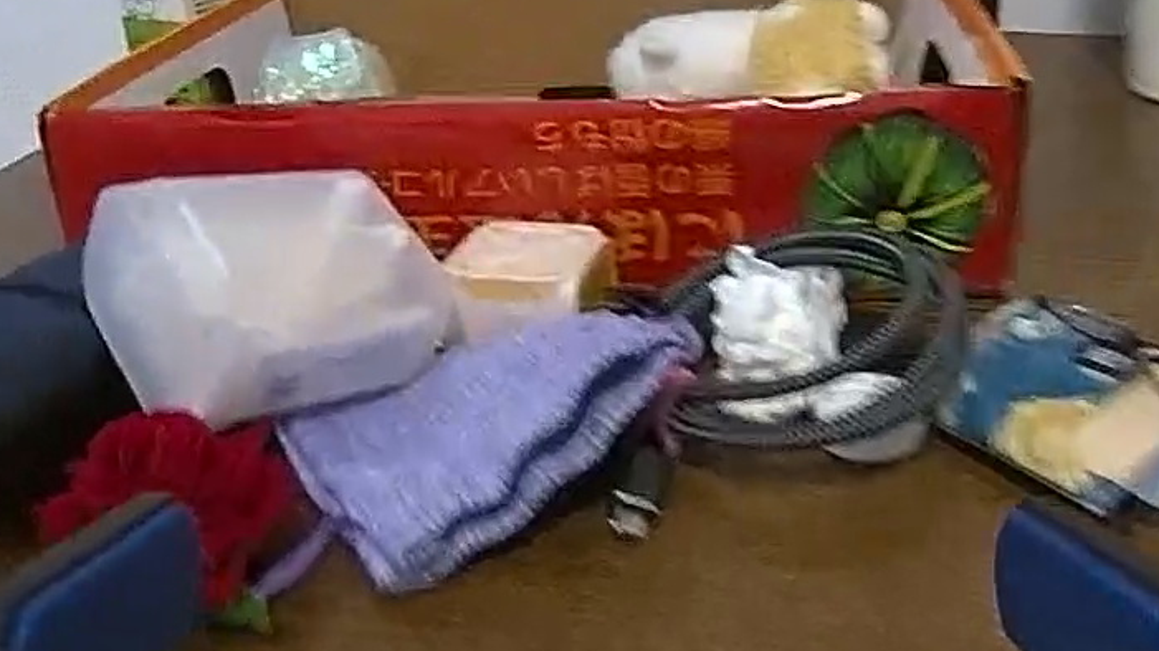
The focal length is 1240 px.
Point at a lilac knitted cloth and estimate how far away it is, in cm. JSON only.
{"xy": [491, 438], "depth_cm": 27.9}
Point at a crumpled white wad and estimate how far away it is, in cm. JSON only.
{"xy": [772, 314], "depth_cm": 31.0}
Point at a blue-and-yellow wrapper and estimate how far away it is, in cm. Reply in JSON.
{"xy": [1095, 413], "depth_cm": 27.2}
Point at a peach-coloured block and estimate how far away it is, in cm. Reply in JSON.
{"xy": [524, 273], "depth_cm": 34.4}
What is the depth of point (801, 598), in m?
0.251
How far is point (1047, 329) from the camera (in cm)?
30.3
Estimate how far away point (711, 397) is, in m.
0.296
